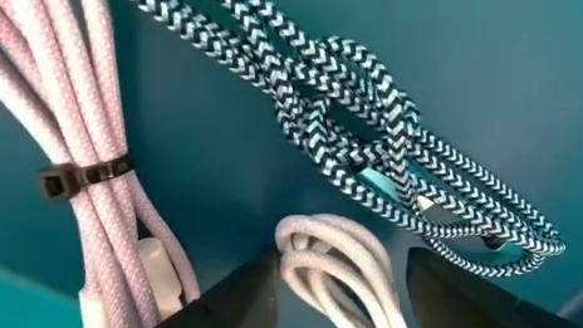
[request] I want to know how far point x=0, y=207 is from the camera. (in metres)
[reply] Depth: 0.099 metres.
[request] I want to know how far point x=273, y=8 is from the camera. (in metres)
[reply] Depth: 0.081 metres.
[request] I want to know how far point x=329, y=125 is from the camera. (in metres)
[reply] Depth: 0.095 metres.
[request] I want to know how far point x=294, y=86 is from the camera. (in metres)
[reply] Depth: 0.090 metres.
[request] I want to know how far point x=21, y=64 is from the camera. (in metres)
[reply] Depth: 0.083 metres.
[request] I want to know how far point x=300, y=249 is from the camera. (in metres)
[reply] Depth: 0.107 metres.
